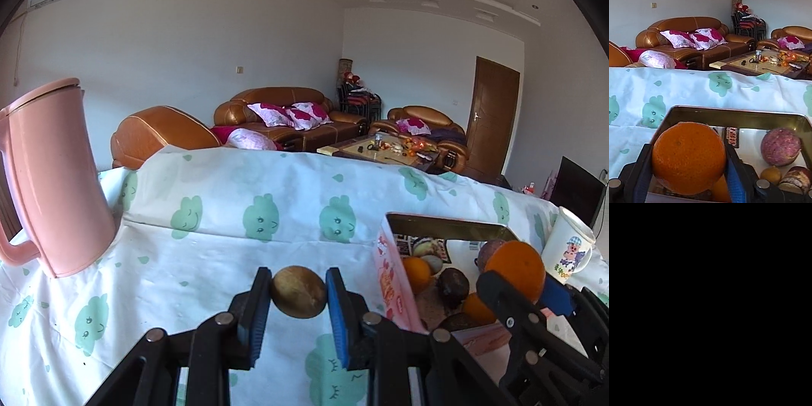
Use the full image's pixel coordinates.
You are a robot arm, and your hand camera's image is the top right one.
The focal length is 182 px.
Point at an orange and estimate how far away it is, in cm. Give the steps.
Location: (688, 161)
Endpoints: (651, 158), (726, 158)
Span in pixels = 726 - 651 = 75 px
Actual span ≈ 4.2 cm
Distance from the camera = focal length · actual span / span in pixels = 182 · 4.2 / 75 = 10.2 cm
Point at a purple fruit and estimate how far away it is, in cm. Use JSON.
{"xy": [781, 147], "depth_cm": 17.8}
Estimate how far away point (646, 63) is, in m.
1.343
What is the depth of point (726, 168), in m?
0.099
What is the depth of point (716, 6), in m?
3.641
